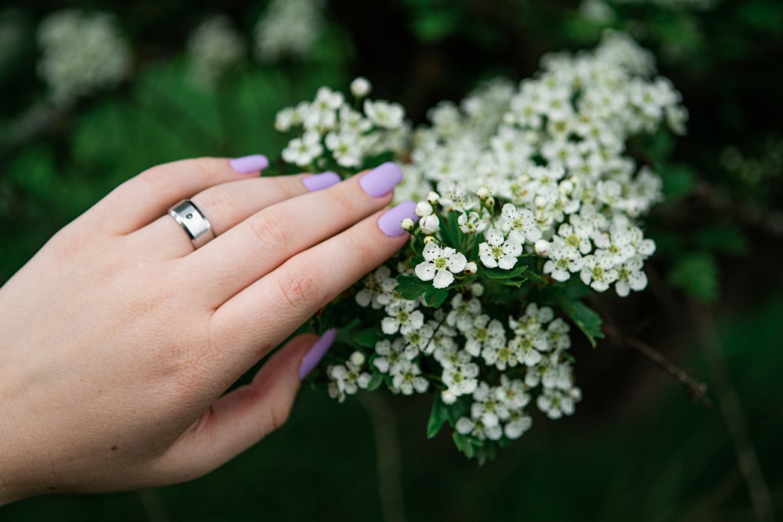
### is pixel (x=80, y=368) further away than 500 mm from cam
no

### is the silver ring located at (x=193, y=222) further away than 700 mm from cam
no

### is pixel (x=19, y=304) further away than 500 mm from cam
no

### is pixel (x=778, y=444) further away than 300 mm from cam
yes

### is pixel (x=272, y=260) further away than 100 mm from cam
yes

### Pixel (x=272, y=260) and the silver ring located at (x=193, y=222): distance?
about 31 mm

